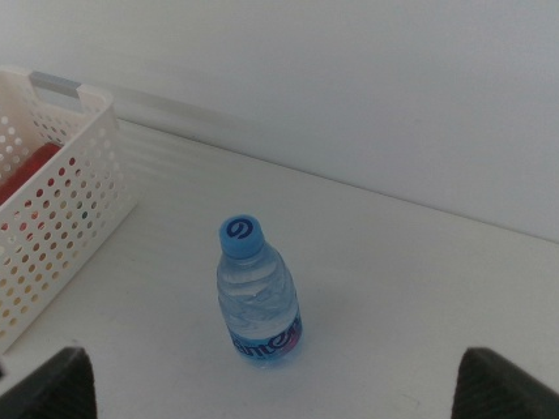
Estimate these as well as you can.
What is the forward (approach-axis) distance from the jaw tips to the bottle at <257, 296>?
0.309 metres.

